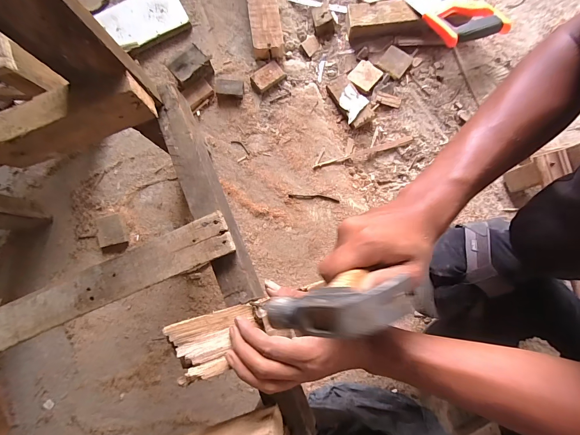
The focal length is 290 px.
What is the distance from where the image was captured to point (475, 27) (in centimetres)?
57.3

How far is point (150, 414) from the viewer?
0.51 m

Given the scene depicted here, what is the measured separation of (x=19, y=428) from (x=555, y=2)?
1.39 meters

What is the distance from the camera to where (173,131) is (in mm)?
390

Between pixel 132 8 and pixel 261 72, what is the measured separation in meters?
0.33

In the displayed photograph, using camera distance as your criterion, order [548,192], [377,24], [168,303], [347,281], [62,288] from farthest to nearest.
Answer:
[377,24] > [168,303] > [62,288] > [548,192] > [347,281]

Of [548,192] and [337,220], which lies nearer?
[548,192]

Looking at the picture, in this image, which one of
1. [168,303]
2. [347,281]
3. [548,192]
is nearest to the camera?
[347,281]

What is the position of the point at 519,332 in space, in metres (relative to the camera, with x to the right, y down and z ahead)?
(0.359, 0.180, 0.455)

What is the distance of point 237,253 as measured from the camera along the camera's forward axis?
1.160ft

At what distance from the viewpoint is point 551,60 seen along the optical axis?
0.27m

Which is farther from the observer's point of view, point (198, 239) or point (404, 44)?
point (404, 44)

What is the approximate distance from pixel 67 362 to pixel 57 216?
28.1 centimetres

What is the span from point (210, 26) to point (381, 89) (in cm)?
39.9

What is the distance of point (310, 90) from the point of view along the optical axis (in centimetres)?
61.7

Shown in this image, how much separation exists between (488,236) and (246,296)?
1.120ft

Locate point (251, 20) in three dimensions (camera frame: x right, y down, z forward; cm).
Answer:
(-7.9, -40.4, 59.7)

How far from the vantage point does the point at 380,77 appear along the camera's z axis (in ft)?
2.03

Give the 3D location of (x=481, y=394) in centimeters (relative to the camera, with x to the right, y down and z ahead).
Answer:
(16.8, 15.5, 25.4)

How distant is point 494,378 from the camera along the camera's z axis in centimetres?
25.1

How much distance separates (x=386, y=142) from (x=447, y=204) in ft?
1.24

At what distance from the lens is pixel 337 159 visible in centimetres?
58.1

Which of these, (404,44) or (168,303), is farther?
(404,44)
